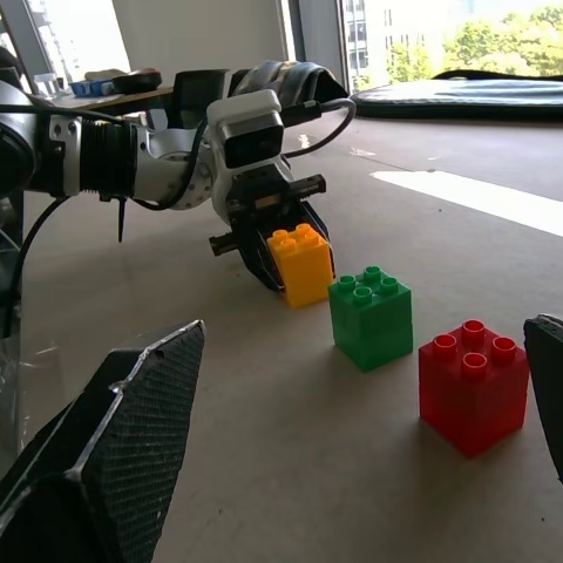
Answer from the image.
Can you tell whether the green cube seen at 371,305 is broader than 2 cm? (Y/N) Y
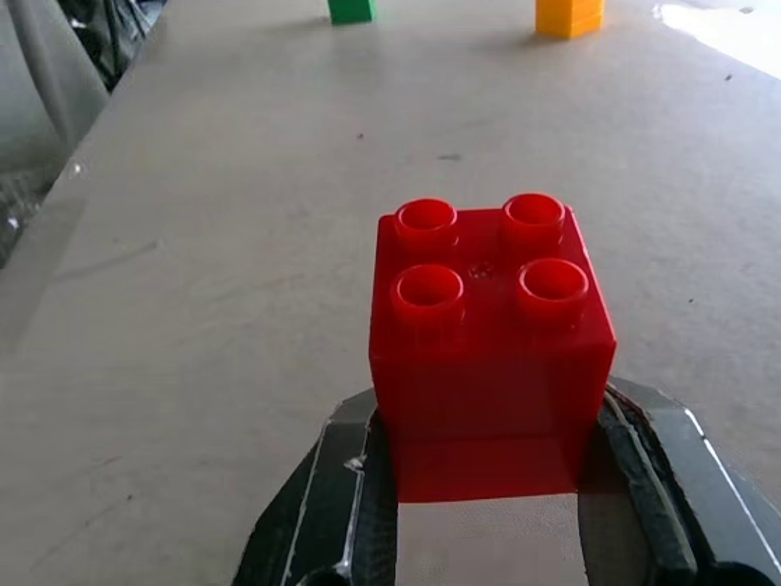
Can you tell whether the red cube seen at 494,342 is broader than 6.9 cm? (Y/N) N
